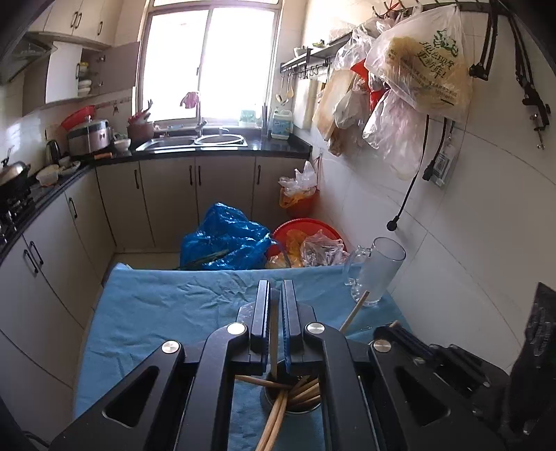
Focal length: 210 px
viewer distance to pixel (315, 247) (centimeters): 87.6
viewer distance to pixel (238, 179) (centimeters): 128.1
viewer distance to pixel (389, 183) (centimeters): 63.8
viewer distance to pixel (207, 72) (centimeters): 131.8
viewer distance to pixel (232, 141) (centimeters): 132.8
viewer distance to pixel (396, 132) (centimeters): 48.5
